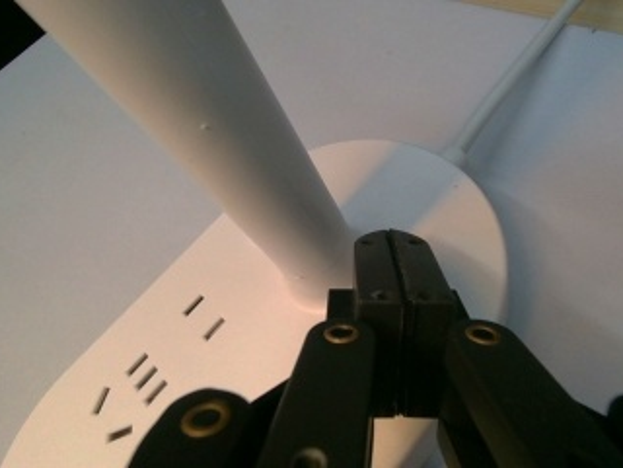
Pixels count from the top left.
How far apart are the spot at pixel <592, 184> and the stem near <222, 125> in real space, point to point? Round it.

The distance of the spot at pixel <592, 184> from the stem near <222, 125> is about 13 cm.

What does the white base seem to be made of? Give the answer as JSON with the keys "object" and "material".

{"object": "white base", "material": "smooth plastic, by the look of it"}

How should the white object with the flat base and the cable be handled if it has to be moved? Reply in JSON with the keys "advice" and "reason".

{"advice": "Unplug it first, then lift it by the base and column together without pulling on the cable.", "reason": "Tugging the cable could damage it or tip the object over."}

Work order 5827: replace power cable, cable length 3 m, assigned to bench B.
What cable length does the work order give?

3 m

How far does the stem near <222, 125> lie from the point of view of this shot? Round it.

The camera's distance to the stem near <222, 125> comes out to 7 cm.

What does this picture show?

A black gripper is in front of a white object with a flat base, slots in its surface, a thick slanting column and a white cable, all on a pale surface.

